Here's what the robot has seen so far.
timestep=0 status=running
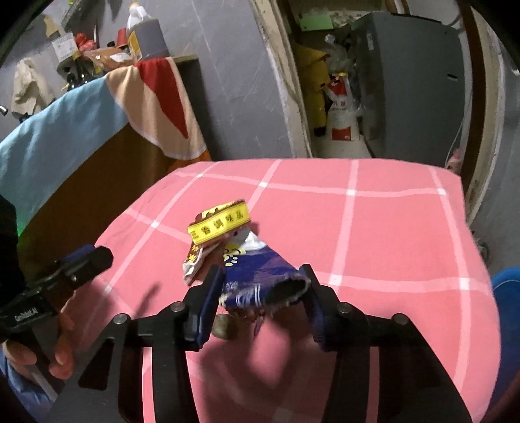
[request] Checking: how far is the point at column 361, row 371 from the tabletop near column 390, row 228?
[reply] 5.5 inches
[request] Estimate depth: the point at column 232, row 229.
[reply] 6.3 inches
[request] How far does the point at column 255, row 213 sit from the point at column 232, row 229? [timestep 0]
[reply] 2.2 inches
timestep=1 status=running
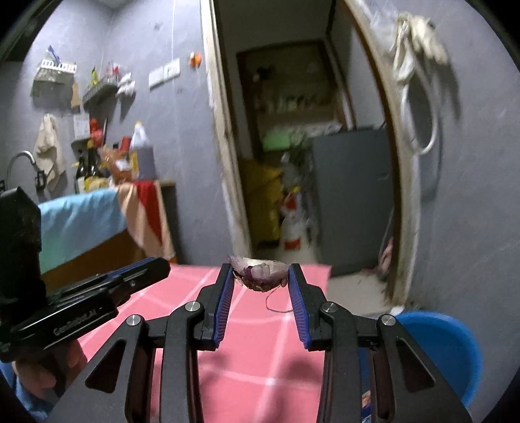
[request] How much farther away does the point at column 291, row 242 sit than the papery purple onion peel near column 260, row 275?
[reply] 60.8 inches
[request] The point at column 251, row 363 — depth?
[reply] 7.5 inches
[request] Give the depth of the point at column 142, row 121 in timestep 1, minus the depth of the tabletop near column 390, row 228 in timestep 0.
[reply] 22.8 inches
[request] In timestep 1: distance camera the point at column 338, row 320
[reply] 2.7 inches
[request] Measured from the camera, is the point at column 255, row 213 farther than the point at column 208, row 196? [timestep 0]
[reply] no
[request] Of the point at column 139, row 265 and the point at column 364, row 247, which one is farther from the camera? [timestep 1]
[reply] the point at column 364, row 247
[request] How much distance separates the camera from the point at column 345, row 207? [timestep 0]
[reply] 7.3 inches
